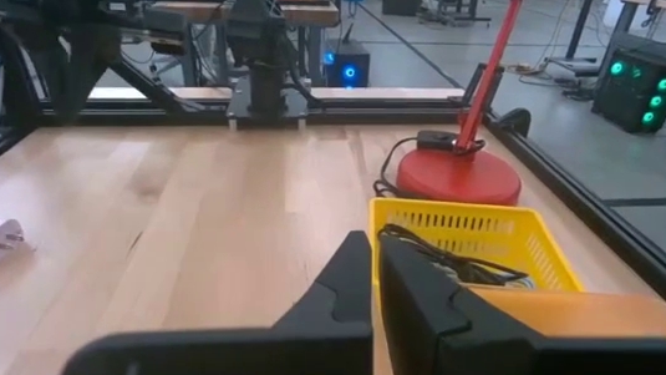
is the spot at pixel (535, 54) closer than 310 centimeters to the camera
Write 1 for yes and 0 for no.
0
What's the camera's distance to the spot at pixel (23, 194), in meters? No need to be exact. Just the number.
0.46
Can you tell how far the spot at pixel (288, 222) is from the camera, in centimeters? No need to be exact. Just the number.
43
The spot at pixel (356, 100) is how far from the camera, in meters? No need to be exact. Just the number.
0.71
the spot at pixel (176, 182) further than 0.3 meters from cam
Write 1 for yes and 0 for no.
1
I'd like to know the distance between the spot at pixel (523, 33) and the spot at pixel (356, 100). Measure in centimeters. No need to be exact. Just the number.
467
